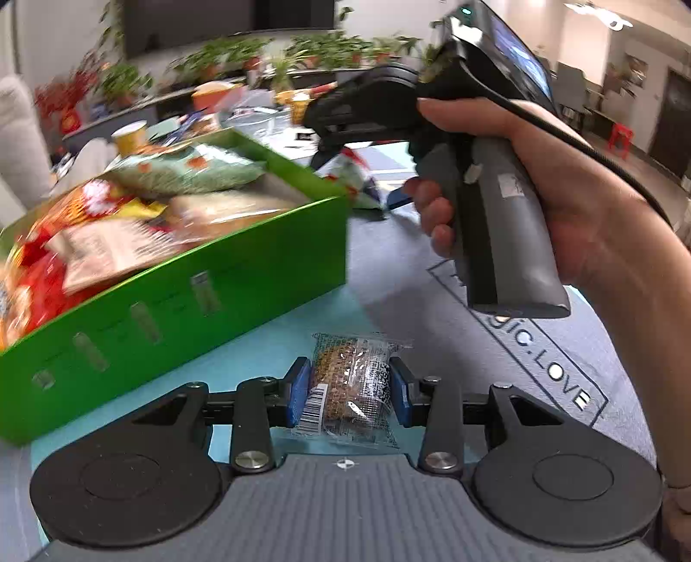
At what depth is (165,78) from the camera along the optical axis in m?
1.574

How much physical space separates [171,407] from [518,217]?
0.130m

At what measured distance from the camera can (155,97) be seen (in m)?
1.568

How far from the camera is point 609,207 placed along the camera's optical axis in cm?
8.6

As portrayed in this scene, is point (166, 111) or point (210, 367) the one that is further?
point (166, 111)

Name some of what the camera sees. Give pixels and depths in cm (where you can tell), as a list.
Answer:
- snack-filled green box (207,268): 14.4 cm
- clear-wrapped brown snack bar (352,385)

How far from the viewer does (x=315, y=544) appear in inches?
1.54

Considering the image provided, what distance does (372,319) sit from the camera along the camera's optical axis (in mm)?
197

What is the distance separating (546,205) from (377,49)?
2.759m

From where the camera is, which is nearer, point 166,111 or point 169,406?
point 169,406

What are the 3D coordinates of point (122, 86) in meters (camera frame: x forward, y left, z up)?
(1.335, 1.376, 1.264)

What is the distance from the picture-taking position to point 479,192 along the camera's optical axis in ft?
0.375

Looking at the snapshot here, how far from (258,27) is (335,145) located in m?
2.359

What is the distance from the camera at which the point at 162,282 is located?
0.434 ft

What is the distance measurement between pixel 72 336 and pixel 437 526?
0.530 feet

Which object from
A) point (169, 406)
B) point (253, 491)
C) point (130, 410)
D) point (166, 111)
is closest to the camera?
point (253, 491)

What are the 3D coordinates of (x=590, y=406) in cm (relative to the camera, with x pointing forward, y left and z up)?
(14.6, -14.9, -7.0)

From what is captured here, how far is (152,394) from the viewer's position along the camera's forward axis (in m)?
0.152
